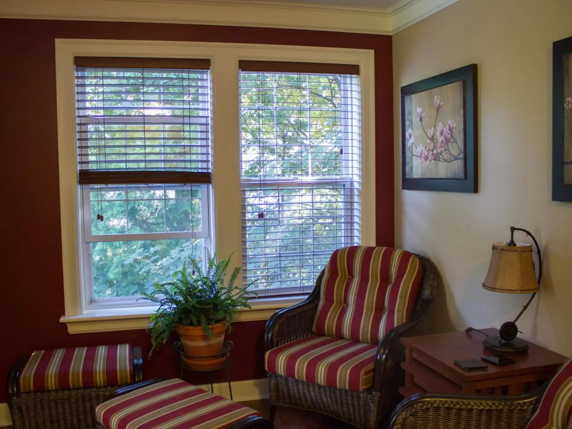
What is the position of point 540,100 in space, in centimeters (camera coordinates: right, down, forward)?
(111, -50, 232)

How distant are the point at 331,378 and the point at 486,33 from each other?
6.19ft

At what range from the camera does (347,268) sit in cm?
326

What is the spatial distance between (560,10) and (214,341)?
2276 mm

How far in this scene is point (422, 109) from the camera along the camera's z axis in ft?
10.4

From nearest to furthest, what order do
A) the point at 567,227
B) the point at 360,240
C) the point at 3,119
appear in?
1. the point at 567,227
2. the point at 3,119
3. the point at 360,240

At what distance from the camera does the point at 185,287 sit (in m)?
2.90

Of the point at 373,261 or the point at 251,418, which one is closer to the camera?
the point at 251,418

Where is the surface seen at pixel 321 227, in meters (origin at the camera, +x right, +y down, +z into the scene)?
(0.24, 0.09, 3.52)

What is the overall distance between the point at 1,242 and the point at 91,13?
4.71ft

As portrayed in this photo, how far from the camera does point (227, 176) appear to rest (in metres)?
3.29

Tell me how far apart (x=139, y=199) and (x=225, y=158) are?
60 cm

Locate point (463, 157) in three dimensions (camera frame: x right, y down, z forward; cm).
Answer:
(94, -30, 280)

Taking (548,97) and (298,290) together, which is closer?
(548,97)

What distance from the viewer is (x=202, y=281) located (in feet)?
9.72

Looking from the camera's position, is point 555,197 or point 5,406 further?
point 5,406

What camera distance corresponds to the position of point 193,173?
3.24m

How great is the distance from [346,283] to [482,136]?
1.17 m

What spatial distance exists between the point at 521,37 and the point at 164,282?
239cm

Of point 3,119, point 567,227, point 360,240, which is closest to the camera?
point 567,227

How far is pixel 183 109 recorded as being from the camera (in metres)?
3.24

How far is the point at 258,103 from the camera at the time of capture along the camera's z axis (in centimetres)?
336

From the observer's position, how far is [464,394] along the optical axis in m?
1.91
